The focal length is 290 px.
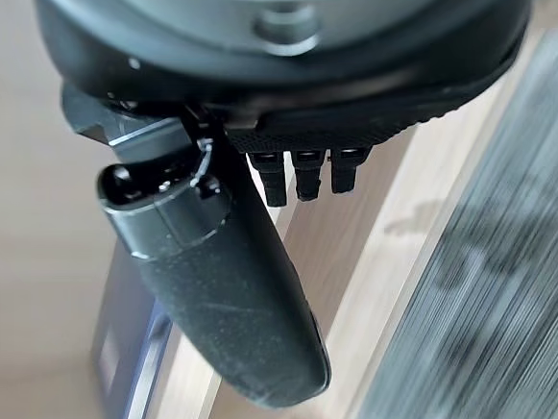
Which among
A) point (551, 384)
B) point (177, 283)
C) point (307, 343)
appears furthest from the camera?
point (551, 384)

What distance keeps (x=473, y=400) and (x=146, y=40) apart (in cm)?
64.0

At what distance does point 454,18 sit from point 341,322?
608 millimetres

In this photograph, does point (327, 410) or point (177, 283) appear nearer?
point (177, 283)

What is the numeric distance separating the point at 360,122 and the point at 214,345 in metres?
0.06

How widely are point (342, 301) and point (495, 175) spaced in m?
0.35

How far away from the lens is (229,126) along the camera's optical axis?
0.06 meters

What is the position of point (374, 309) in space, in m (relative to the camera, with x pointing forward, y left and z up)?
(0.542, -0.179, -0.189)

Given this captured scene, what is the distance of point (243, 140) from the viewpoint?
0.07 m

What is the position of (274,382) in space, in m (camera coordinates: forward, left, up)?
(0.077, 0.001, -0.047)

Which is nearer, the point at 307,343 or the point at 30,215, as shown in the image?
the point at 307,343

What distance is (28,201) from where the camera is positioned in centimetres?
42.2

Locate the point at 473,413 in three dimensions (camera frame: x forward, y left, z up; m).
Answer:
(0.466, -0.318, -0.335)

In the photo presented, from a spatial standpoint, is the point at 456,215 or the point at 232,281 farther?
the point at 456,215

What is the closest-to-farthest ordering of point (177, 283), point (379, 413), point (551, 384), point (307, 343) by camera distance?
point (177, 283), point (307, 343), point (551, 384), point (379, 413)

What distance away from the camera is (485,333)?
472 millimetres

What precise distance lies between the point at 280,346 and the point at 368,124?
58 millimetres

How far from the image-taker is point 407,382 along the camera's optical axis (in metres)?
0.54

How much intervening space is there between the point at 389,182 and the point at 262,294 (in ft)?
1.74

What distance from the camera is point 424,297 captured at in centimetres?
54.1

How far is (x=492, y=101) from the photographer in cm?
46.8

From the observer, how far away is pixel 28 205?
1.390 ft

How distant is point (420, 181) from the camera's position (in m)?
0.51
